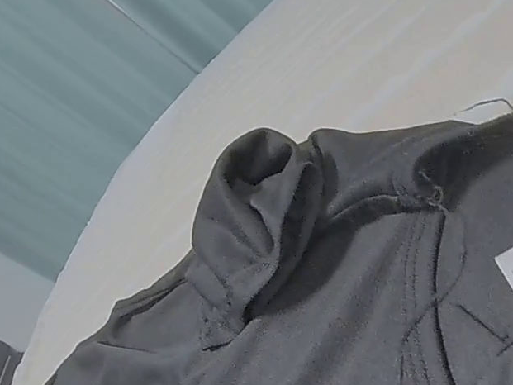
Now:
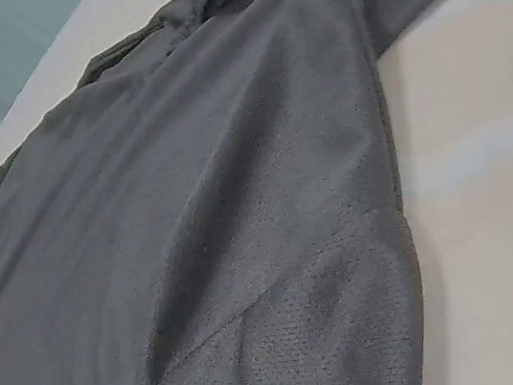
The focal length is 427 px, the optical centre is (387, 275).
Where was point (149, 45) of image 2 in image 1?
[180, 306]
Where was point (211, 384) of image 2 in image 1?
out of view
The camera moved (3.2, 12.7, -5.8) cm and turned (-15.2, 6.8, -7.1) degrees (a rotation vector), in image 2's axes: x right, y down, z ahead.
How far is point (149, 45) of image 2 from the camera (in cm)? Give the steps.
Match in image 1: (180, 306)
Lens distortion: too large to triangulate
Estimated depth ≈ 30.2 cm
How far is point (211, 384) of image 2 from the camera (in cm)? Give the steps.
Match in image 1: out of view, so can't triangulate
Estimated depth ≈ 12.3 cm
